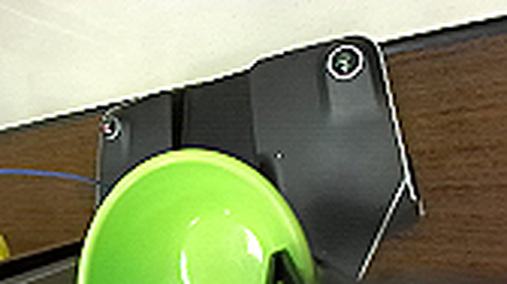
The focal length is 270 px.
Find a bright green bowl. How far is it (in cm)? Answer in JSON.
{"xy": [197, 228], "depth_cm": 18.9}
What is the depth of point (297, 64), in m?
0.48
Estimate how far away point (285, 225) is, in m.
0.16
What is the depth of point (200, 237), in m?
0.19
